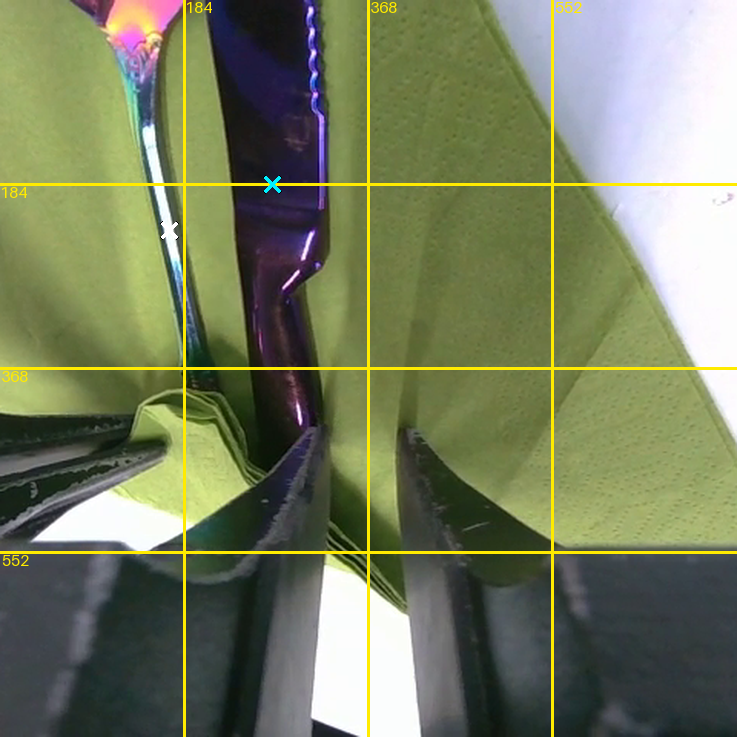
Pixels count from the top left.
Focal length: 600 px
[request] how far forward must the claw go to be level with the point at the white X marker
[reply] 23 millimetres
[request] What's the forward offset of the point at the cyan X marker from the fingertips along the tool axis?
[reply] 19 millimetres
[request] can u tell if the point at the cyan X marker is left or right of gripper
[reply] left
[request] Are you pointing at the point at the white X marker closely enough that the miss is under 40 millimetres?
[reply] no
